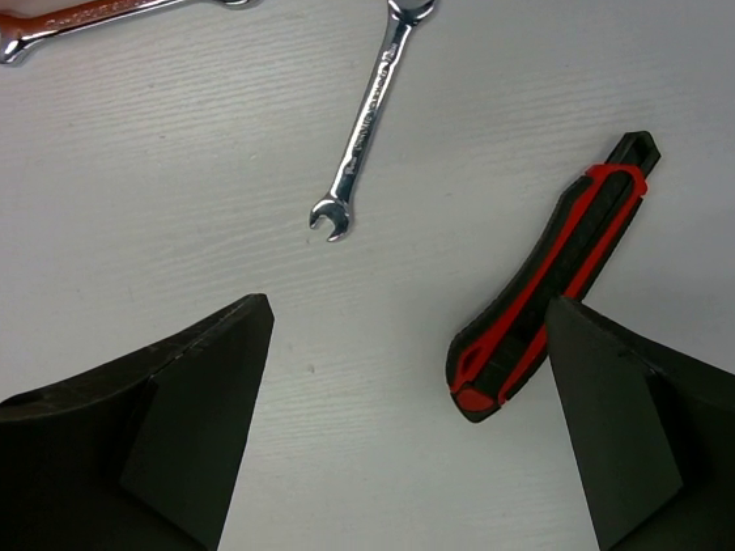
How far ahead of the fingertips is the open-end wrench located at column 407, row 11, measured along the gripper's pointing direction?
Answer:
0.155 m.
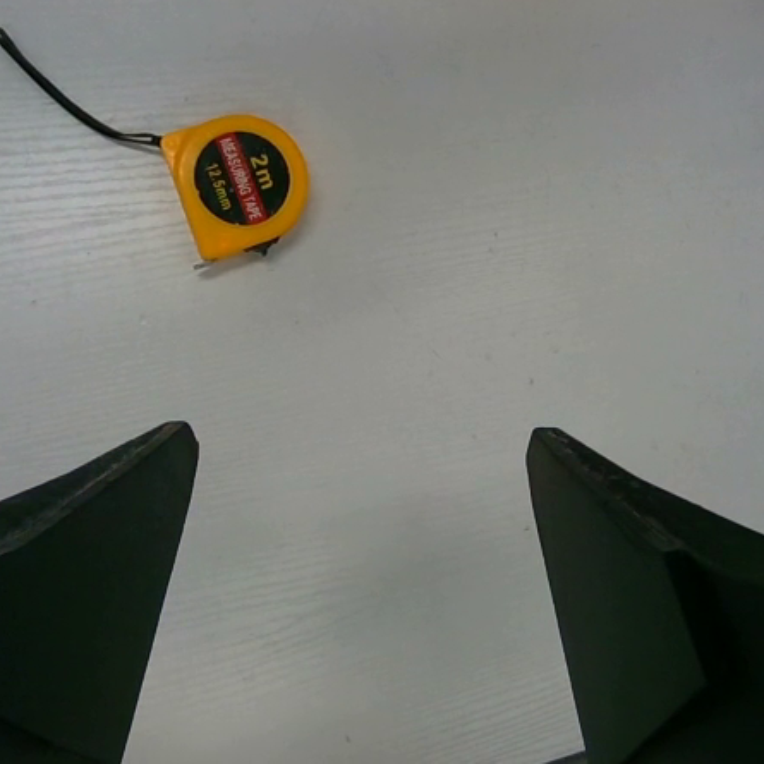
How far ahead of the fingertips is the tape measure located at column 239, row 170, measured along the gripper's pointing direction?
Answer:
0.161 m.
